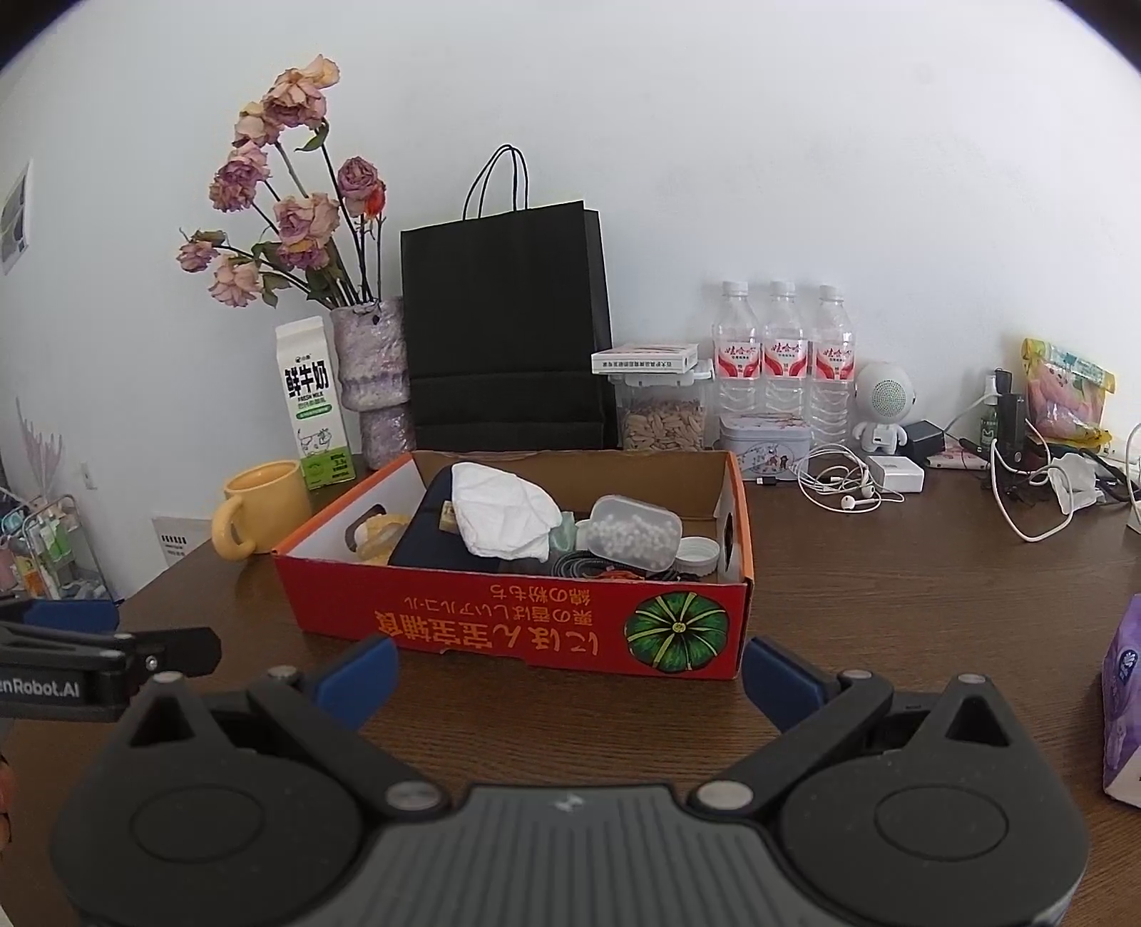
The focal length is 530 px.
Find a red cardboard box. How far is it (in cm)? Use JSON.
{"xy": [604, 625], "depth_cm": 30.1}
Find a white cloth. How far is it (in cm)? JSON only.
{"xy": [505, 516], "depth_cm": 36.8}
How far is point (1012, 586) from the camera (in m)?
0.337
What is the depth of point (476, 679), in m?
0.323
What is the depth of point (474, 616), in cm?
32.0
